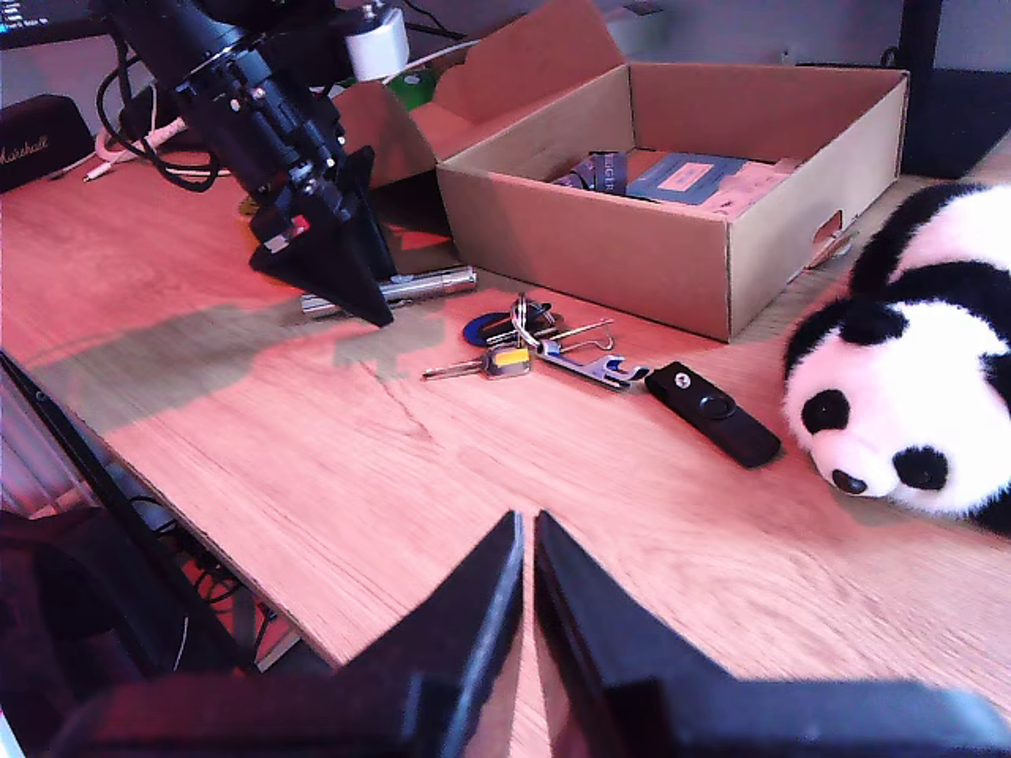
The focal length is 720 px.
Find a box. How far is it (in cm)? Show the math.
Pixel: (514, 220)
Edge pixels: (366, 104), (856, 216)
Size in pixels = √((856 - 366)² + (216 - 104)²) = 503 px
True size ≈ 31.1 cm
Depth = focal length · true size / size in pixels = 720 · 31.1 / 503 = 44.5 cm
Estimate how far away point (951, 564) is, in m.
0.25
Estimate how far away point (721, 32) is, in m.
0.70
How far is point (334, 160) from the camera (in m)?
0.40
